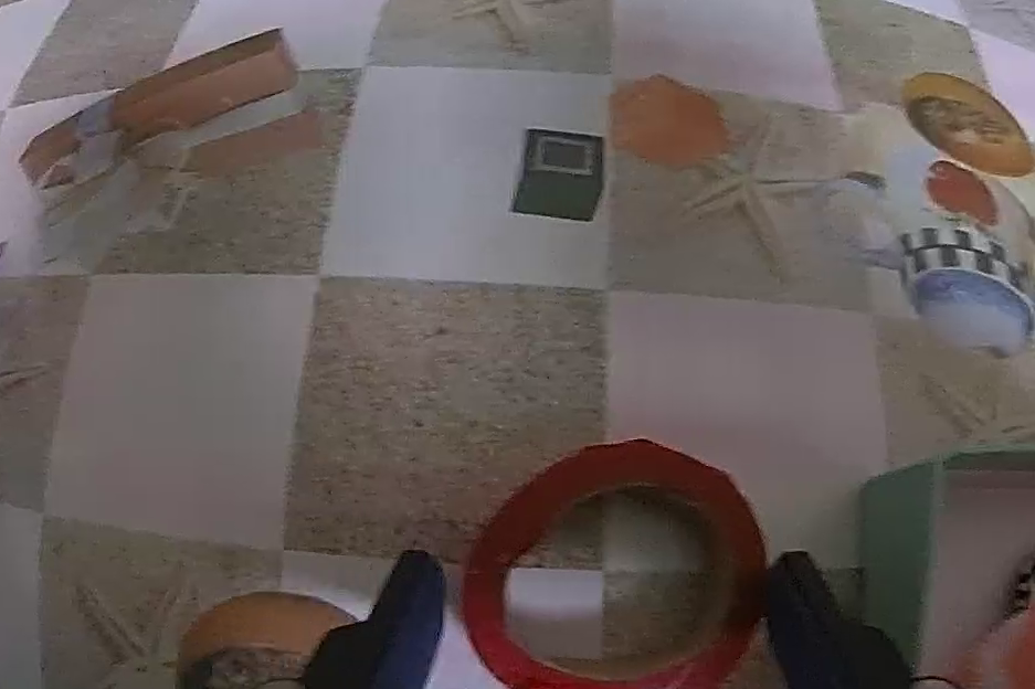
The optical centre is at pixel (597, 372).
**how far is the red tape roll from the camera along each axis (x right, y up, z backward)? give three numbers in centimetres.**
[0.3, -3.7, -13.6]

